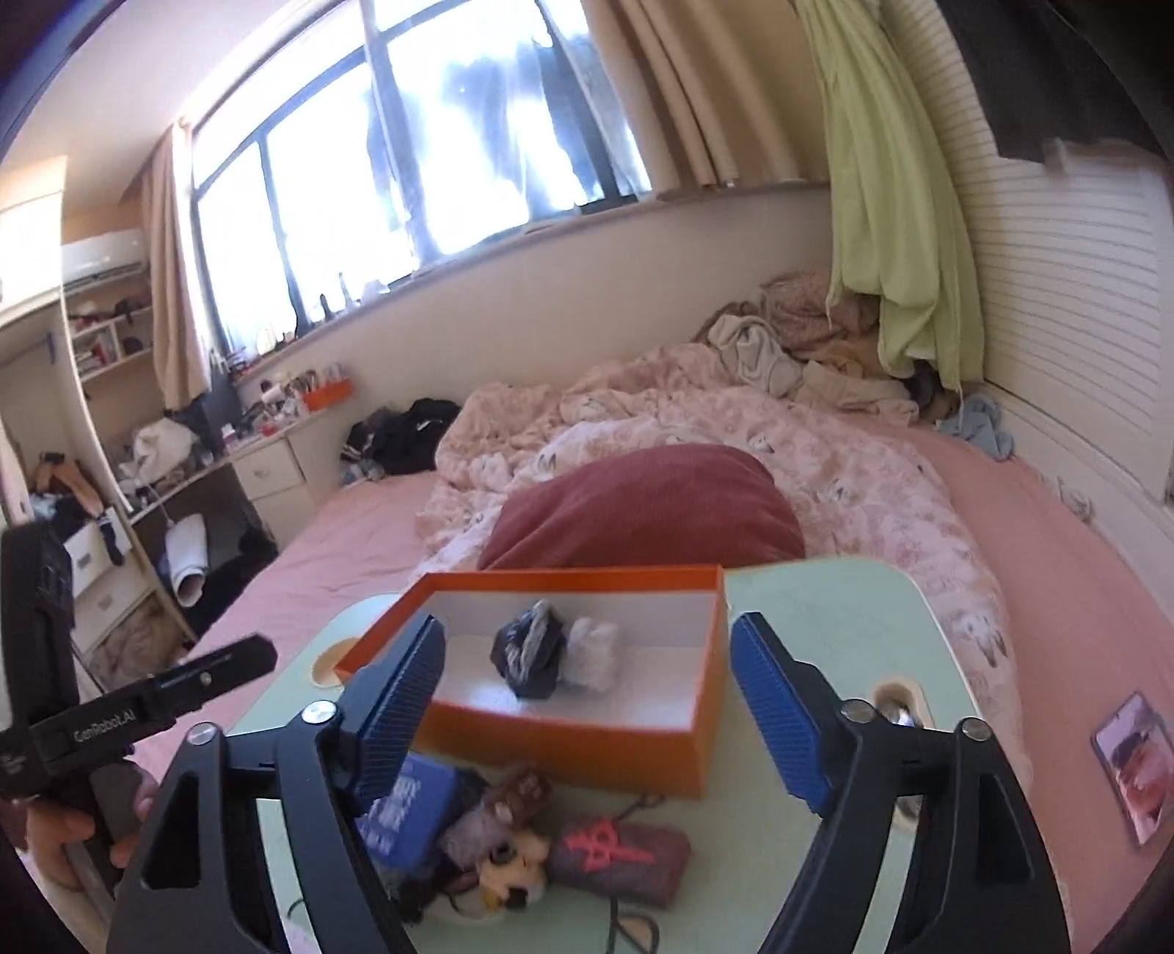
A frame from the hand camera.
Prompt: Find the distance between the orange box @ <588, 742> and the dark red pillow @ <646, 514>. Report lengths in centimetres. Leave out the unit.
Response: 26.2

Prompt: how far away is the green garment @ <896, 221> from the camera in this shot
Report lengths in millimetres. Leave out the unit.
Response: 603

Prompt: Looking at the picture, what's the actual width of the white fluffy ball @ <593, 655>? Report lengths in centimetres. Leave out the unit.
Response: 3.7

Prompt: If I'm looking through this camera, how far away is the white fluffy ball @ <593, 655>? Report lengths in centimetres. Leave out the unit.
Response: 28.6

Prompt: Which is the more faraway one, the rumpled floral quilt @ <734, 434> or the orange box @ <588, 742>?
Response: rumpled floral quilt

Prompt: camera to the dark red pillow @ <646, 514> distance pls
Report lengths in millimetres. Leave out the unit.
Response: 428

